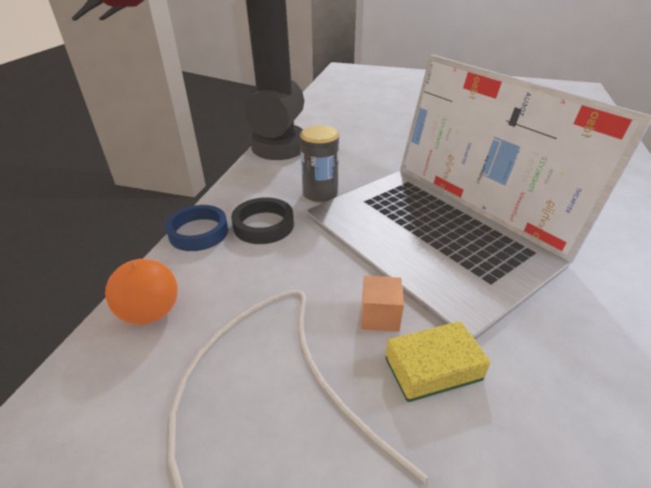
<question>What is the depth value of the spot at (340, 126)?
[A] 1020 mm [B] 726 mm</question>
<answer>[A] 1020 mm</answer>
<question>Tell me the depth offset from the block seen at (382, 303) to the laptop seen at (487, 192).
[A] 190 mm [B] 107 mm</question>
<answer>[A] 190 mm</answer>
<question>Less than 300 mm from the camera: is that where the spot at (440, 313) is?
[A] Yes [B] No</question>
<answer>[B] No</answer>
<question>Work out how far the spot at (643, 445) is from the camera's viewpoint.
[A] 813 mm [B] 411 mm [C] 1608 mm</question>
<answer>[B] 411 mm</answer>
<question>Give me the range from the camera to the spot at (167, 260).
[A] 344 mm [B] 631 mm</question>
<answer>[B] 631 mm</answer>
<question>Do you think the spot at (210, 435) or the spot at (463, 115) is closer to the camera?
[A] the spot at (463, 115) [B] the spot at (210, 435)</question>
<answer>[B] the spot at (210, 435)</answer>
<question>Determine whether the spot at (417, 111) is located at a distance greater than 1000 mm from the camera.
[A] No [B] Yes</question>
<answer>[A] No</answer>
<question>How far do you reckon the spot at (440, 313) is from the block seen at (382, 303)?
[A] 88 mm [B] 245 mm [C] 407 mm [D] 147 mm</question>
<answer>[A] 88 mm</answer>
